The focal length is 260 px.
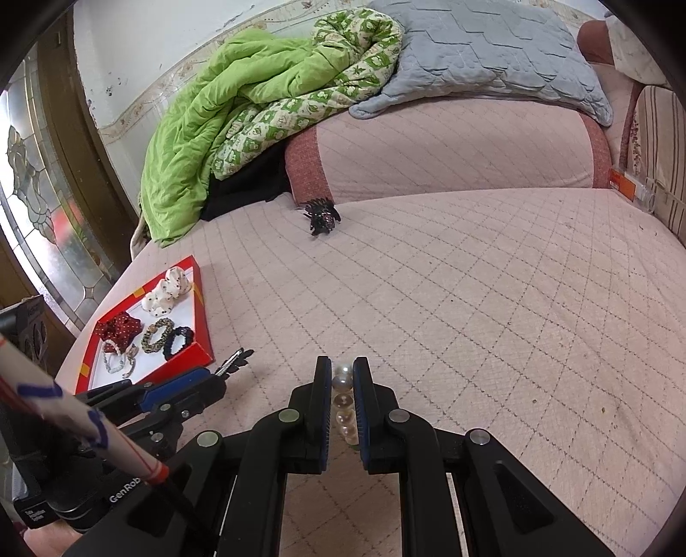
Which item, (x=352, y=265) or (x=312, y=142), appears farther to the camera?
(x=312, y=142)

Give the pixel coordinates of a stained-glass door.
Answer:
(39, 206)

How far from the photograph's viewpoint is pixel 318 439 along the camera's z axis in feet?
0.226

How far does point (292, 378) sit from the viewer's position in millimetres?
228

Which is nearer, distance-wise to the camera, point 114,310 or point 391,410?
point 391,410

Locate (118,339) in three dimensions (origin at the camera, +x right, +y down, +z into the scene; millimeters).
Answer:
(-336, 67, 294)

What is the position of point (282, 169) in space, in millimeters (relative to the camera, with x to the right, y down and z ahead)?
(-134, -301, 570)

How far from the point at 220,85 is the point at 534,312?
0.729 m

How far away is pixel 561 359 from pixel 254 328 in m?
0.314

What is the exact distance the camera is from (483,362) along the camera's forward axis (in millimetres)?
191

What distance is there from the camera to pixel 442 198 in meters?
0.421

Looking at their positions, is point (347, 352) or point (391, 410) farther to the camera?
point (347, 352)

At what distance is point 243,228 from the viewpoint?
1.661ft

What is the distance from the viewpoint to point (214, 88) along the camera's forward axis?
0.431 meters

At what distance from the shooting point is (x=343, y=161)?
0.479 meters

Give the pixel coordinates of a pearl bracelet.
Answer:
(343,401)

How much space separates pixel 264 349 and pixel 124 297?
48.1cm

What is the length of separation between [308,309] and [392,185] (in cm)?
33.9

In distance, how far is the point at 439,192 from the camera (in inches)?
18.64
